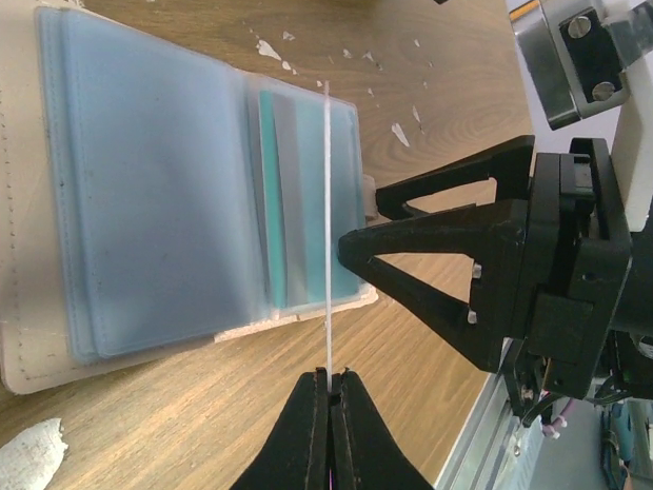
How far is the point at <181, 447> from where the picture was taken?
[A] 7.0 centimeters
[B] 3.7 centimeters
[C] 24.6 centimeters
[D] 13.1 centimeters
[D]
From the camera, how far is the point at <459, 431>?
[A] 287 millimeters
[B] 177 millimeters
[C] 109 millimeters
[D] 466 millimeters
[A]
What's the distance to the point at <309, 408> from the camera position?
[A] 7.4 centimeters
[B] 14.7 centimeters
[A]
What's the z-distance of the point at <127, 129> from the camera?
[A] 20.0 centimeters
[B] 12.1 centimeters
[B]
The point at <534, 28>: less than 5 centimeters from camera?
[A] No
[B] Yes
[A]
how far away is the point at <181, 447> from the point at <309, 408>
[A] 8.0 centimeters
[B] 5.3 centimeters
[A]
